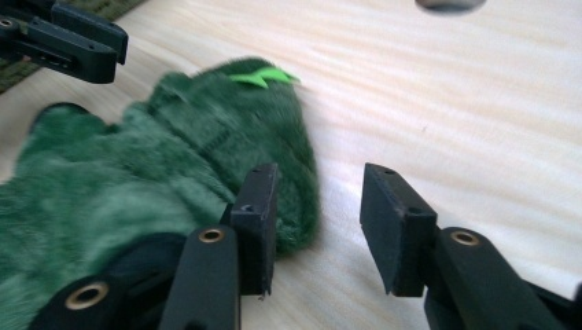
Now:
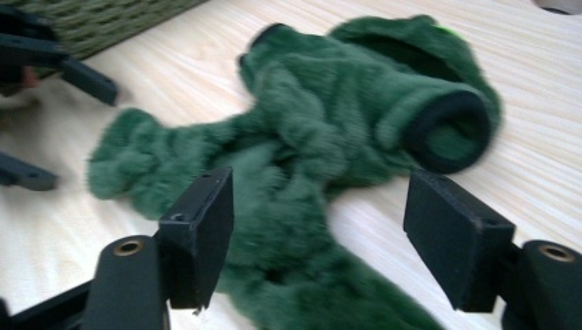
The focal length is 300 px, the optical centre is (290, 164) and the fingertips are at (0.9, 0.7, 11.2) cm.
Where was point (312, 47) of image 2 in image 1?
[77, 137]
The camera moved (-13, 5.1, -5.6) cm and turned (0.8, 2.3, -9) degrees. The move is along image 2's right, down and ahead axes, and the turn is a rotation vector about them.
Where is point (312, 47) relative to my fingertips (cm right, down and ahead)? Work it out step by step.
In image 1: (77, 137)
Lens distortion: small
With the camera's turn undone = (77, 137) rotated by (-0.8, -2.3, 9) degrees = (66, 106)
Parallax in x = 66 − 312 = -246 px
Pixels from centre = 66 − 290 = -224 px
Depth = (focal length × move right − pixels from centre × move ahead) ÷ parallax = (300 × (-13) − (-224) × (-5.6)) ÷ (-246) = (-3900 − 1254.4) ÷ (-246) = -5154.4 ÷ (-246) = 21.0 cm
Right of the camera = (x − centre x) × depth ÷ focal length = (312 − 290) × 21.0 ÷ 300 = 1.5 cm
Down from the camera = (y − centre y) × depth ÷ focal length = (47 − 164) × 21.0 ÷ 300 = -8.2 cm
From the fingertips = (right, down, depth) − fingertips = (1.5, -8.2, 21.0) − (0.9, 0.7, 11.2) = (0.6, -8.9, 9.8) cm
If I closed now, would that point be between the fingertips? no
